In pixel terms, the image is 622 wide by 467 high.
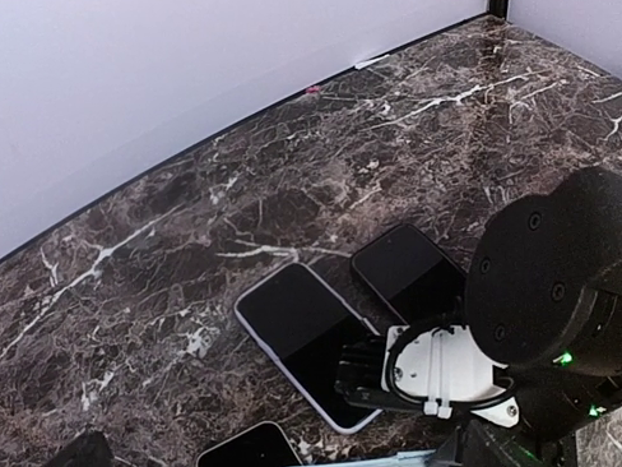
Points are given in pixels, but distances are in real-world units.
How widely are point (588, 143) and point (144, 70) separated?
1.778 feet

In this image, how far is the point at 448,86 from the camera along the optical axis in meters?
0.559

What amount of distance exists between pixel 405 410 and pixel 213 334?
0.208m

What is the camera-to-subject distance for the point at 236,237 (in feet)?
1.413

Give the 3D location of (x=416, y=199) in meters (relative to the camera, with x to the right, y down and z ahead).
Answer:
(0.107, -0.034, 0.436)

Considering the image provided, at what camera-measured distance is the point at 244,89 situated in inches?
21.85

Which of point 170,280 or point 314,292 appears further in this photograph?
point 170,280

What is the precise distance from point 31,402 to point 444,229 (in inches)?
16.91

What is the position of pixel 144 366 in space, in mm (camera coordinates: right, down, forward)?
(-143, 117, 350)

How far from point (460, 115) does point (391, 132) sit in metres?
0.096

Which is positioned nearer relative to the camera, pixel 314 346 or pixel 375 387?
pixel 375 387

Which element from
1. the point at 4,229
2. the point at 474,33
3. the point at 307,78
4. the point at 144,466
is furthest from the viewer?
the point at 474,33

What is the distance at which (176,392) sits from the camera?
33.3 centimetres

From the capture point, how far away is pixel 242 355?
351mm

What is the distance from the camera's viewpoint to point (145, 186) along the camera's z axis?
0.496 metres

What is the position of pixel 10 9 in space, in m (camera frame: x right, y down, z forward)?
(-0.294, -0.223, 0.321)

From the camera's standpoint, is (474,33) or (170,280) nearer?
(170,280)

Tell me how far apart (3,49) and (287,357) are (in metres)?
0.409

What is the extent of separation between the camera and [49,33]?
36.3 cm

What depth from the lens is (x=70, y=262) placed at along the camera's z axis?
436 millimetres

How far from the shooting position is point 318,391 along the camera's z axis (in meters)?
0.314

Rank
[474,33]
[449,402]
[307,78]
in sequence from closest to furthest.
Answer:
1. [449,402]
2. [307,78]
3. [474,33]

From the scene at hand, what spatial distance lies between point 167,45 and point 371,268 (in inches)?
13.26
